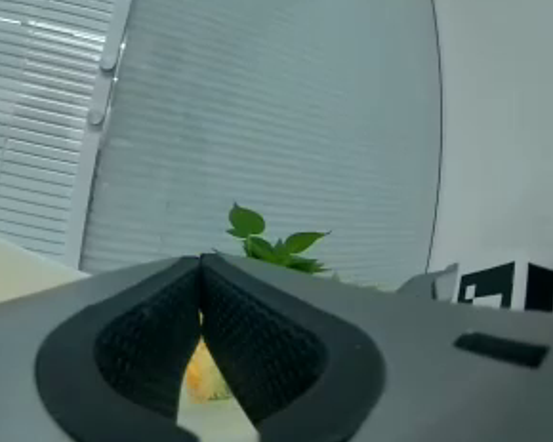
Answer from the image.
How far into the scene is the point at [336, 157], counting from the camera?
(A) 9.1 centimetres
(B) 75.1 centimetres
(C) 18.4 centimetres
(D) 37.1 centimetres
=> B
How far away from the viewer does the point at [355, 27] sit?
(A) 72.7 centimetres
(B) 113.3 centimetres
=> A
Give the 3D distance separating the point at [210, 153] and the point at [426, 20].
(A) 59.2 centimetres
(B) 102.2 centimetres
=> B
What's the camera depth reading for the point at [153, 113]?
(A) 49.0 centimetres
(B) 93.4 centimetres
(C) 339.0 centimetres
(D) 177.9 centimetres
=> A
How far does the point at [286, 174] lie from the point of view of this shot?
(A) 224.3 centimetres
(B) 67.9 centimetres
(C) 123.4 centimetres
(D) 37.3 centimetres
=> B
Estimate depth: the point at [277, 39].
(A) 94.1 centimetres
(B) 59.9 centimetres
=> B
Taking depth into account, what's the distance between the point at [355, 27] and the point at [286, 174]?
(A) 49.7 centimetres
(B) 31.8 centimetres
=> A
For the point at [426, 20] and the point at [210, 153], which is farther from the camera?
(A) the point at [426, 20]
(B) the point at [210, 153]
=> A
